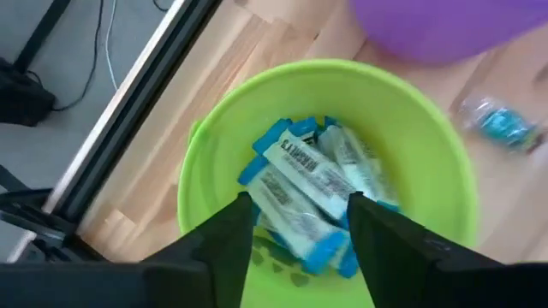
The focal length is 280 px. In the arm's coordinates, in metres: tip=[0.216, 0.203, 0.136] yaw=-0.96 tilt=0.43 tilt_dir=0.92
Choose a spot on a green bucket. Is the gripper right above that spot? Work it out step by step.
Green bucket: pixel (341, 89)
Where the gripper would land: (308, 190)
Error right in the picture ~ 0.020 m
Error up in the picture ~ 0.062 m
Picture right, in the arm's axes = (cos(yaw), sin(yaw)) = (cos(-0.96), sin(-0.96)) = (0.574, -0.819)
Picture up, in the arm's axes = (-sin(yaw), cos(yaw)) = (0.819, 0.574)
Move = error right * picture right + error up * picture up = 0.020 * (0.574, -0.819) + 0.062 * (0.819, 0.574) = (0.062, 0.019) m
New position = tip + move = (0.216, 0.203) + (0.062, 0.019) = (0.278, 0.222) m
Distance to move = sqrt(0.062**2 + 0.019**2) = 0.065 m
Lined up (within 0.02 m)? 0.065 >= 0.02, so no
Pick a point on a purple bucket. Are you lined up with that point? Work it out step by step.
Purple bucket: pixel (432, 31)
Where the gripper would land: (308, 190)
Error right in the picture ~ 0.076 m
Error up in the picture ~ 0.098 m
Picture right, in the arm's axes = (cos(yaw), sin(yaw)) = (cos(-0.96), sin(-0.96)) = (0.574, -0.819)
Picture up, in the arm's axes = (-sin(yaw), cos(yaw)) = (0.819, 0.574)
Move = error right * picture right + error up * picture up = 0.076 * (0.574, -0.819) + 0.098 * (0.819, 0.574) = (0.124, -0.006) m
New position = tip + move = (0.216, 0.203) + (0.124, -0.006) = (0.340, 0.197) m
Distance to move = sqrt(0.124**2 + (-0.006)**2) = 0.124 m
Lined up (within 0.02 m)? 0.124 >= 0.02, so no
